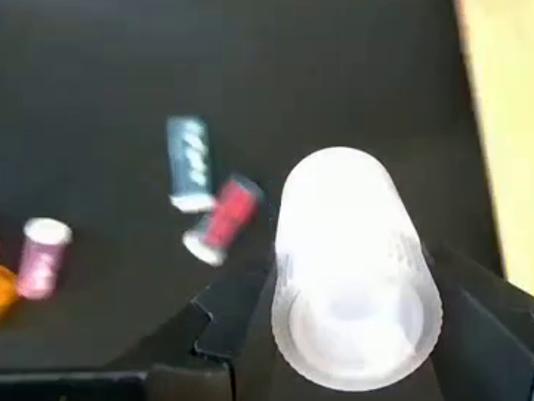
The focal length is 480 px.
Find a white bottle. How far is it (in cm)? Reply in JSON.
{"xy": [357, 301], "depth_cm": 8.5}
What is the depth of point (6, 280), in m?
0.410
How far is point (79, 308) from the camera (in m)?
0.413
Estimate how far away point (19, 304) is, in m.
0.426
